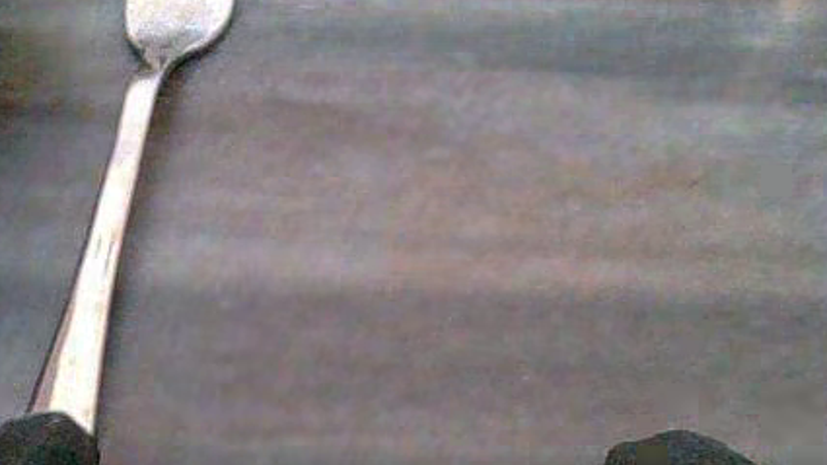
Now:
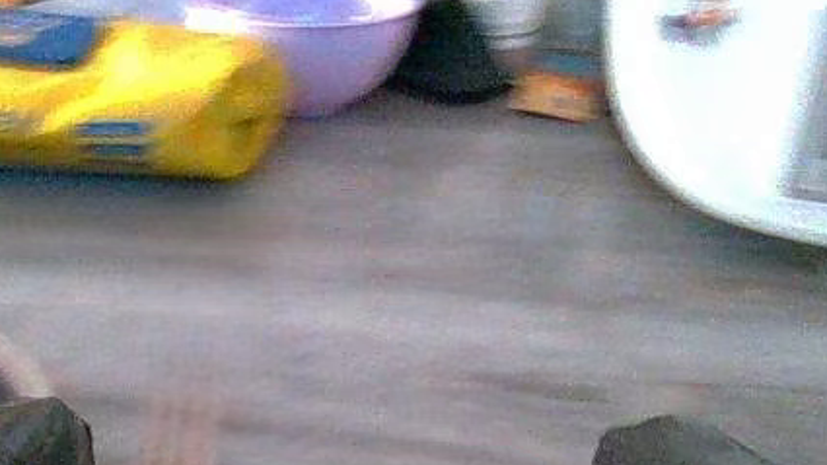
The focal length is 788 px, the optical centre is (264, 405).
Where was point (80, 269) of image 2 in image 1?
out of view
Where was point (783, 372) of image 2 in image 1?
out of view
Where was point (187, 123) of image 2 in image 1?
out of view
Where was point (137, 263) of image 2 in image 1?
out of view
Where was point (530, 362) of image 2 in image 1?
out of view
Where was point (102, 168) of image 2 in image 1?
out of view
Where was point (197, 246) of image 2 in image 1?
out of view
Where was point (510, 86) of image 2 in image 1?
out of view
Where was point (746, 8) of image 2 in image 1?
out of view
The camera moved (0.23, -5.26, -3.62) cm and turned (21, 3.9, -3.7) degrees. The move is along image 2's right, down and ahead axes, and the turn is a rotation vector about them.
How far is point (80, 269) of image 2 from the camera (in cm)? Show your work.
Same point in image 1: out of view, so can't triangulate
Estimated depth ≈ 33.0 cm
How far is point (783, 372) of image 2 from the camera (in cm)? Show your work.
Same point in image 1: out of view, so can't triangulate
Estimated depth ≈ 28.7 cm
